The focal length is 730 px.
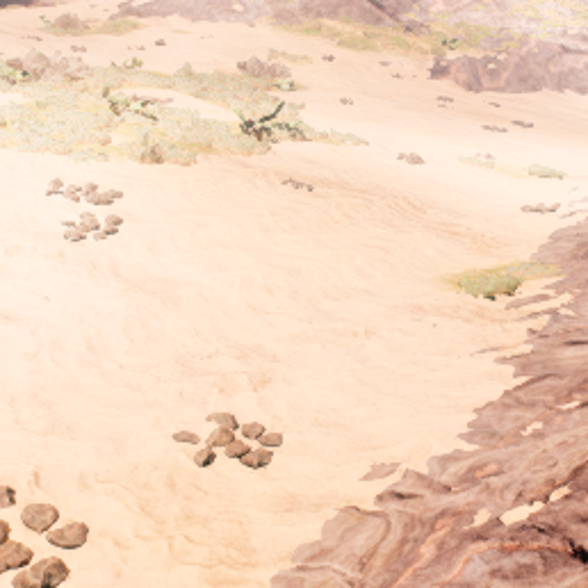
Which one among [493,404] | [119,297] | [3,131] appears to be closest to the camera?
[493,404]

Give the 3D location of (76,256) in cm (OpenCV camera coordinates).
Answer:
(-184, -36, 647)

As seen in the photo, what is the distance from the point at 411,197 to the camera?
33.4 feet

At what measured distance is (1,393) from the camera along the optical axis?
451 cm

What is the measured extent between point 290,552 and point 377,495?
50 centimetres

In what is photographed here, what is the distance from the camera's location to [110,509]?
365cm

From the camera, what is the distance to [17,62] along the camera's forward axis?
1408 cm

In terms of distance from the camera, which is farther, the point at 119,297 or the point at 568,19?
the point at 568,19

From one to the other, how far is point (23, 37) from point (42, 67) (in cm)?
611

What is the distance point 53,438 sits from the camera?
417 centimetres

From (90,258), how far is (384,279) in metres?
2.66

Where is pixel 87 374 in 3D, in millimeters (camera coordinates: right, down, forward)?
(-1274, 477, 4815)

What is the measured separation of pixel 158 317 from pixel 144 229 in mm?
1954

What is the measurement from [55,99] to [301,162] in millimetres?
4383

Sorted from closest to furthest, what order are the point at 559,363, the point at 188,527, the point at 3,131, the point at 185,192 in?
the point at 188,527 → the point at 559,363 → the point at 185,192 → the point at 3,131

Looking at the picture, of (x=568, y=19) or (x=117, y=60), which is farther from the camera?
(x=568, y=19)

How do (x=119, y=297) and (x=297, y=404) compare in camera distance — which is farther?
(x=119, y=297)

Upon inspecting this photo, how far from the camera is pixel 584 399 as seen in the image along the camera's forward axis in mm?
3735

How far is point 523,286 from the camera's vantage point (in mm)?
6268

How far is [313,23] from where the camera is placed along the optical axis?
25.5m

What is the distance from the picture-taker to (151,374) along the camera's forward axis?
4.88m

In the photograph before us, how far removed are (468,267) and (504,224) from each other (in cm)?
192

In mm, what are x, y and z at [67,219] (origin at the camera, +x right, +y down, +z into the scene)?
(-2200, -768, 7361)
